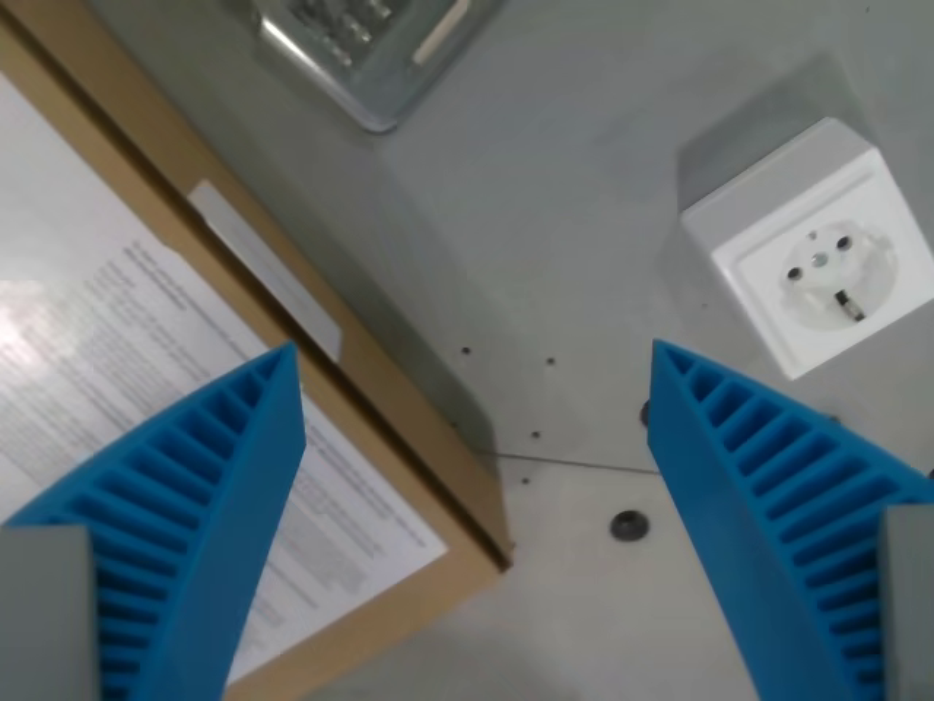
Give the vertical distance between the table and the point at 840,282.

3.5 centimeters

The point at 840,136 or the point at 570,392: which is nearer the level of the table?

the point at 570,392

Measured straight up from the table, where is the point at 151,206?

5.9 centimeters

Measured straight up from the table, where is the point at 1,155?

5.8 centimeters

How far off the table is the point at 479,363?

0.0 centimeters

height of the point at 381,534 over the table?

6.1 centimeters

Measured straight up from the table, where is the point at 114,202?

5.9 centimeters

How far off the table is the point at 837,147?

2.9 centimeters

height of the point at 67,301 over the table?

5.9 centimeters

